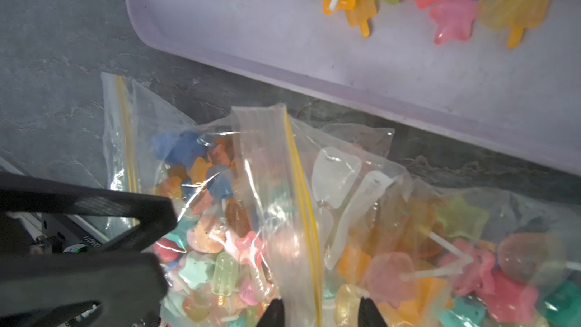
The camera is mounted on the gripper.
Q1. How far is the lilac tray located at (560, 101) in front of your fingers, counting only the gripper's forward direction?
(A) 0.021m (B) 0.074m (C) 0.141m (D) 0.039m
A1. (D)

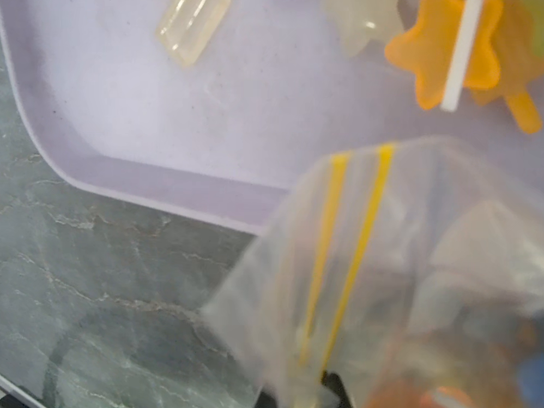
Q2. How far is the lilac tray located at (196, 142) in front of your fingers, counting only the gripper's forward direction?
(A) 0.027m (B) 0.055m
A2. (B)

